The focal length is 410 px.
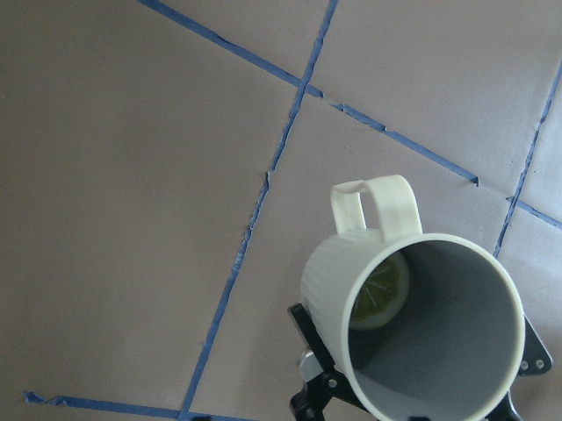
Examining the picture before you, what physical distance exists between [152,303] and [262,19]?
1.071 feet

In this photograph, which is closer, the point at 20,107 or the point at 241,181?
the point at 20,107

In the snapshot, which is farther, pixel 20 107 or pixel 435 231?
pixel 435 231

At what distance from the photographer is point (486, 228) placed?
61.5 centimetres

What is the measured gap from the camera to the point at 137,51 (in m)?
0.40

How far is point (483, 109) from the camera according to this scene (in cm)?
58.1

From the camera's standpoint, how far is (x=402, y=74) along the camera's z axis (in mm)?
519

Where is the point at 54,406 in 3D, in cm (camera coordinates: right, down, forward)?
(-22.7, 19.4, 40.6)

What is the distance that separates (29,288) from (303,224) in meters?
0.29

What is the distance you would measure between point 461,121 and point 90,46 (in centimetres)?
46.9

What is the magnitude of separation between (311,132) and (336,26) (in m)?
0.13

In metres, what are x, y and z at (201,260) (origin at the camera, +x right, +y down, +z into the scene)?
(-0.087, 0.052, 0.447)

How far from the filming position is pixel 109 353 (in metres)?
0.42

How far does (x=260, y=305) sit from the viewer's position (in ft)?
1.58

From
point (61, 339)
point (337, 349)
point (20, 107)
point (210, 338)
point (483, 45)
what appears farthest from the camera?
point (483, 45)

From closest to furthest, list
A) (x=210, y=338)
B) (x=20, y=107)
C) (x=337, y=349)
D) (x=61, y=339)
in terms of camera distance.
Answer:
(x=337, y=349) → (x=20, y=107) → (x=61, y=339) → (x=210, y=338)

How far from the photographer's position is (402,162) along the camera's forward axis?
538mm

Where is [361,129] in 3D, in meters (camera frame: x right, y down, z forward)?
(0.099, -0.104, 0.506)

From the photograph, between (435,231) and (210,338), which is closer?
(210,338)

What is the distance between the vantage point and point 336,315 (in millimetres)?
194

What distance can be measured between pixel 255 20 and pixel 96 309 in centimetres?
34.3

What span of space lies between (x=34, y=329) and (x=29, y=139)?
180 millimetres

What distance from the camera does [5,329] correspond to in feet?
1.25
